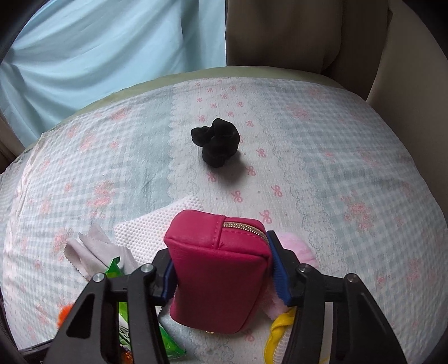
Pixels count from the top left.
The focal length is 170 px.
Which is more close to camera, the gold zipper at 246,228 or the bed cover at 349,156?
gold zipper
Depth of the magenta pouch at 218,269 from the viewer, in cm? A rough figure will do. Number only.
8
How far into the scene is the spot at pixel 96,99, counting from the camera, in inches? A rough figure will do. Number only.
21
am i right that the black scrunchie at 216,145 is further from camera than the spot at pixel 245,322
Yes
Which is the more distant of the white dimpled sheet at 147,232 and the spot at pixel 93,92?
spot at pixel 93,92
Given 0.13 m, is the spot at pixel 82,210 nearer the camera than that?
No
